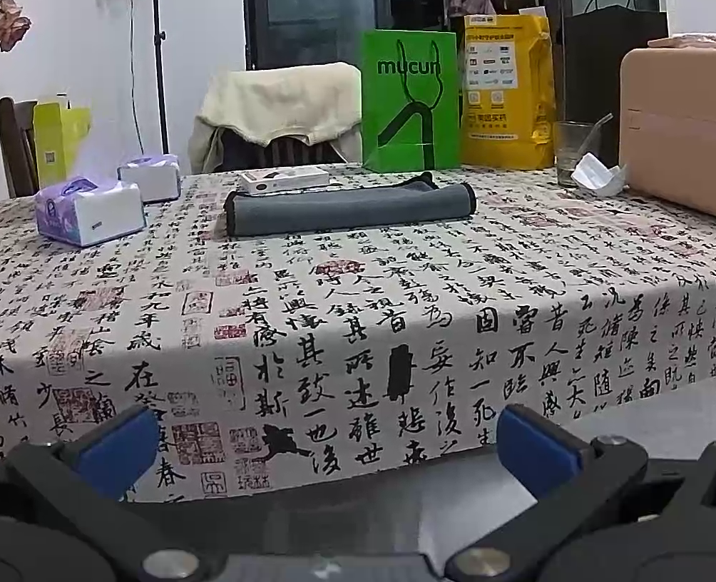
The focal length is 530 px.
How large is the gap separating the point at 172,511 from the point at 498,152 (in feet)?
2.88

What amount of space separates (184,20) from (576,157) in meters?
1.80

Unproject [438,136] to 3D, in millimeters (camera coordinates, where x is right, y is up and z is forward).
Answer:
(156, 293, 980)

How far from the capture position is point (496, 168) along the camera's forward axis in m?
1.00

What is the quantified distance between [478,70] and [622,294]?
69.7 cm

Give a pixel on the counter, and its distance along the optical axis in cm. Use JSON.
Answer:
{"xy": [403, 317], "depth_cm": 37.1}

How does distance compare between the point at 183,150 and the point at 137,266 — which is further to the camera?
the point at 183,150

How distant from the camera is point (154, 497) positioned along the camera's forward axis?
36.4 centimetres

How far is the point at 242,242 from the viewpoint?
0.56m

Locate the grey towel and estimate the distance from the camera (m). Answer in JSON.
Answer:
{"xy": [349, 210], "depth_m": 0.595}

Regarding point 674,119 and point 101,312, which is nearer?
point 101,312

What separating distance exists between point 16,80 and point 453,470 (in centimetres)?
131.9

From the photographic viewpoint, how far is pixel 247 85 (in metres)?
1.66

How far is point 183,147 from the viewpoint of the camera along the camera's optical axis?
80.36 inches

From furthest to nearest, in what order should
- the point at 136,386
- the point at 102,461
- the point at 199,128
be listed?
the point at 199,128 → the point at 136,386 → the point at 102,461

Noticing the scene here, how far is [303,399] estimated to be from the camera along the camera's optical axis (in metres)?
0.37

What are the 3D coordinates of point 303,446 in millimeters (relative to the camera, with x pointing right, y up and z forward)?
(-39, -114, 376)

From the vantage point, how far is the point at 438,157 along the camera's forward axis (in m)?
0.99

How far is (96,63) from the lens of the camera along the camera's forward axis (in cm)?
167.5
